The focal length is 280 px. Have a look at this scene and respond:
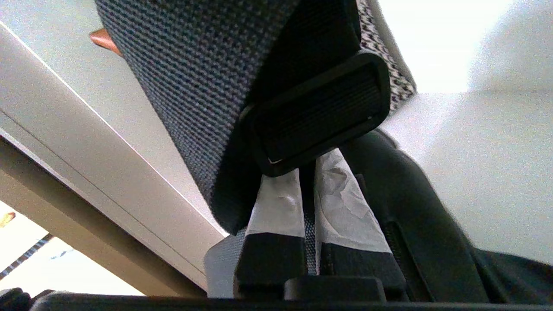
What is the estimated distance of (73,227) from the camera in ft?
1.80

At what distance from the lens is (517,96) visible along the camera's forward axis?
1.176ft
